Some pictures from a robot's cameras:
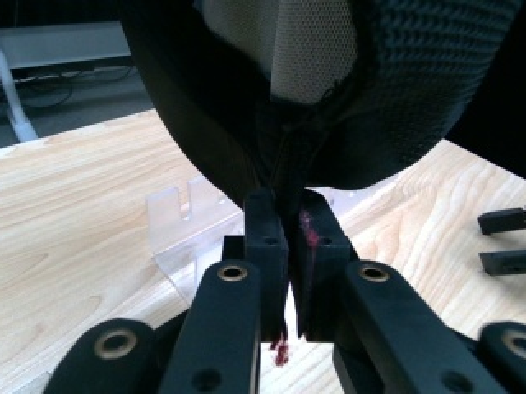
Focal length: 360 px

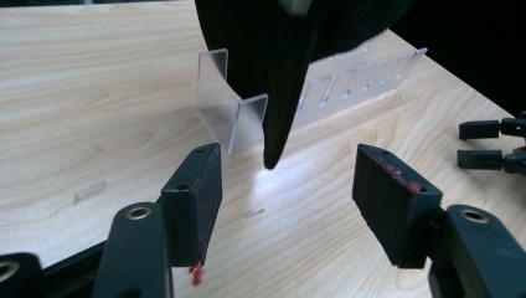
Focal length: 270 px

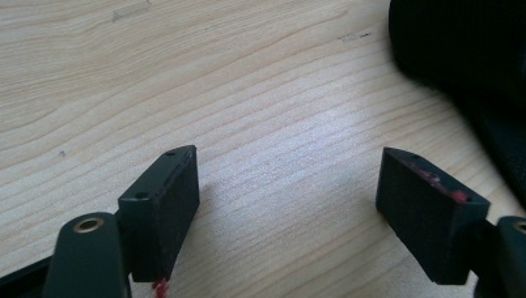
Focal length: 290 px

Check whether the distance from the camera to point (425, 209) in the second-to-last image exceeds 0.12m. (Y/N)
N

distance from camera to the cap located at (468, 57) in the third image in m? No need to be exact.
0.16m

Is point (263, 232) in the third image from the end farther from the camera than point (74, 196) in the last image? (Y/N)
N

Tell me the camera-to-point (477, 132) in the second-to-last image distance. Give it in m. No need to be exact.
0.39m

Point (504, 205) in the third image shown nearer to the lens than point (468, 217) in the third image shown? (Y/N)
N

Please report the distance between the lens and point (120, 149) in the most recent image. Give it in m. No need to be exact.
0.15m

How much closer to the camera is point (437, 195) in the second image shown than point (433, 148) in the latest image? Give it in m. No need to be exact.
0.10m

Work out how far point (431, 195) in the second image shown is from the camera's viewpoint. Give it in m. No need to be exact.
0.07m

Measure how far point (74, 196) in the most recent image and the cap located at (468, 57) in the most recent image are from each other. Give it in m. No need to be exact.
0.22m

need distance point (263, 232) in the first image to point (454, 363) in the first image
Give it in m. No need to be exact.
0.05m

